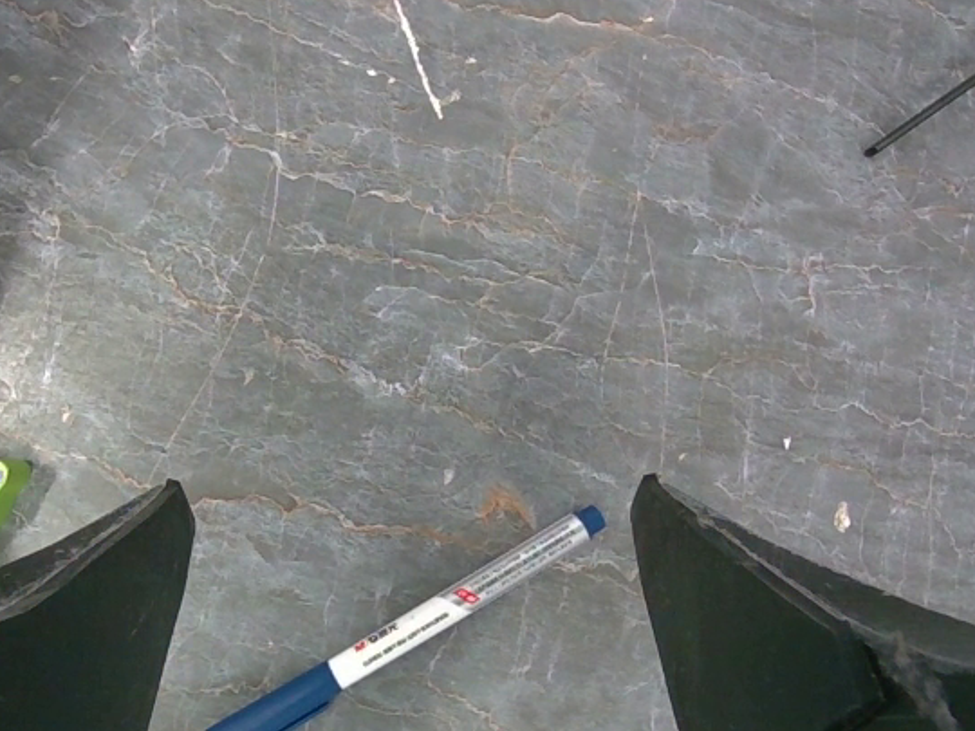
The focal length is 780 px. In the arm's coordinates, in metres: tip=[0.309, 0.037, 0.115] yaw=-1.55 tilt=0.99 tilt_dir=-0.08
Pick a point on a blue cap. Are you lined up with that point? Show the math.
Blue cap: pixel (282, 708)
Where the gripper would land if it went straight down: (365, 495)
Error right in the picture: about -0.025 m
Error up in the picture: about -0.065 m
Picture right, in the arm's axes = (cos(yaw), sin(yaw)) = (cos(-1.55), sin(-1.55)) = (0.021, -1.000)
Picture up, in the arm's axes = (-sin(yaw), cos(yaw)) = (1.000, 0.021)
Move = error right * picture right + error up * picture up = -0.025 * (0.021, -1.000) + (-0.065) * (1.000, 0.021) = (-0.066, 0.024) m
Target = tip + move = (0.309, 0.037) + (-0.066, 0.024) = (0.243, 0.061) m
Distance to move = sqrt((-0.066)^2 + 0.024^2) = 0.070 m
Lined up (within 0.02 m)? 0.070 >= 0.02, so no
